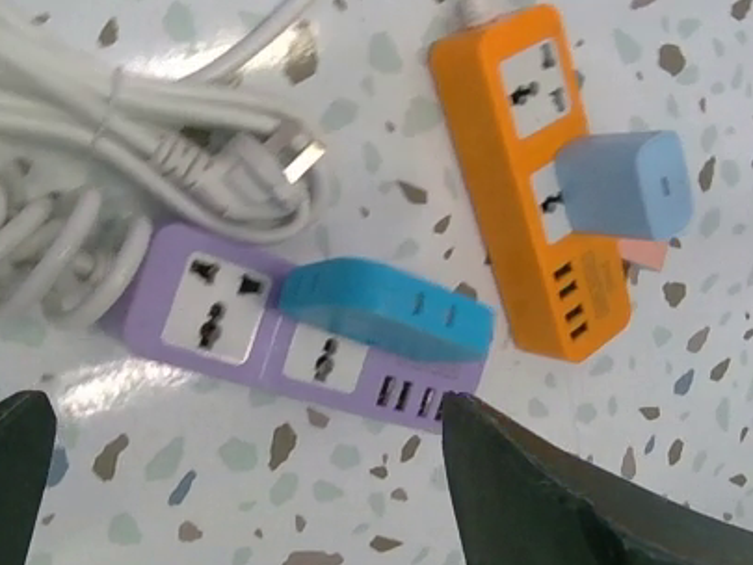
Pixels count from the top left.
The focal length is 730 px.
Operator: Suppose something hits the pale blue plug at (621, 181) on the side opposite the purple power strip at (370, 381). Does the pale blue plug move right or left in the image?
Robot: left
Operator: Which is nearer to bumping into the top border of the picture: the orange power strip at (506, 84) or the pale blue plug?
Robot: the orange power strip
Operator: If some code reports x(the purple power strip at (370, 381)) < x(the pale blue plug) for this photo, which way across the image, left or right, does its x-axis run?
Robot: right
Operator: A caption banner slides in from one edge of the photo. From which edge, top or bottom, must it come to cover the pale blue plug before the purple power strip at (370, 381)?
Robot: top
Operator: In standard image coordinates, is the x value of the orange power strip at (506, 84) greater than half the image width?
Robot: yes
